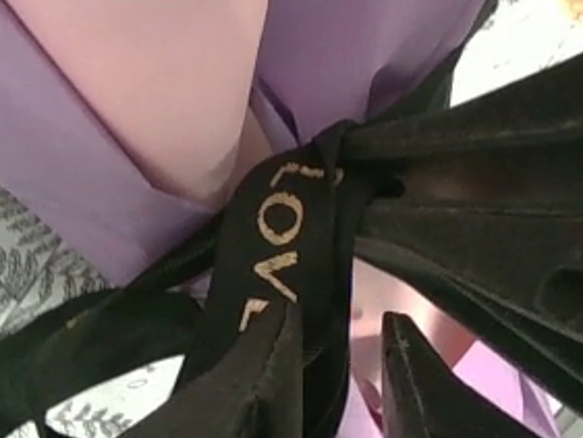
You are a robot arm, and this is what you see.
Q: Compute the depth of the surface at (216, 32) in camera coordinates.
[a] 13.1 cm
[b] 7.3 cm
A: a
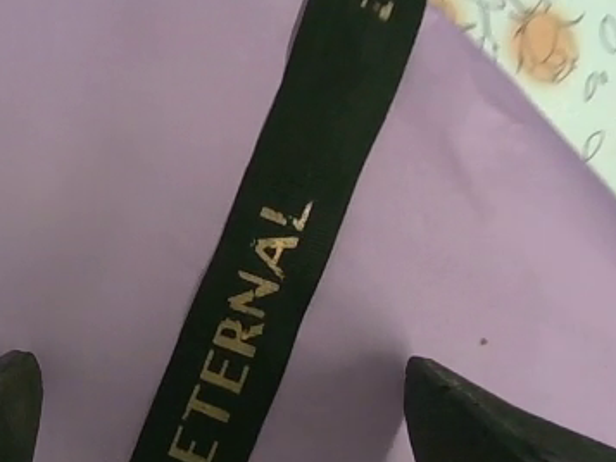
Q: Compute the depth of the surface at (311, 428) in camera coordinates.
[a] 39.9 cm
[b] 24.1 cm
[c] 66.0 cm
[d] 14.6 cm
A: d
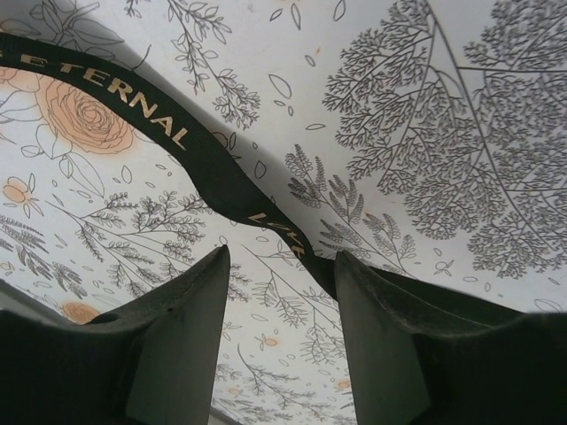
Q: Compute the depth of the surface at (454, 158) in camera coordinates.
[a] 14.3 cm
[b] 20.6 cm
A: a
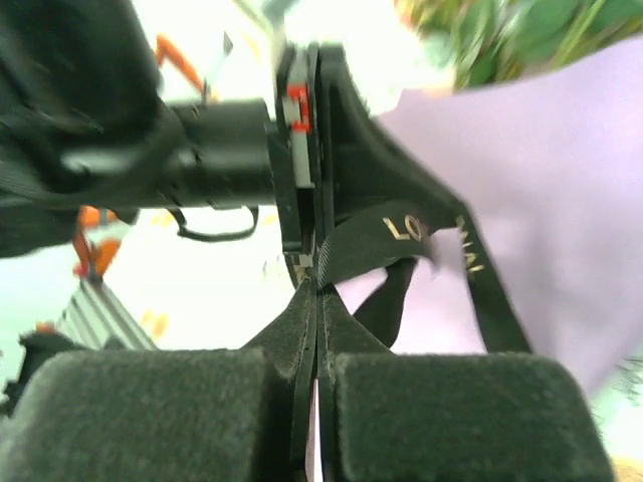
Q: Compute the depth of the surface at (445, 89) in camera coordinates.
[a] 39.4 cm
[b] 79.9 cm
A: a
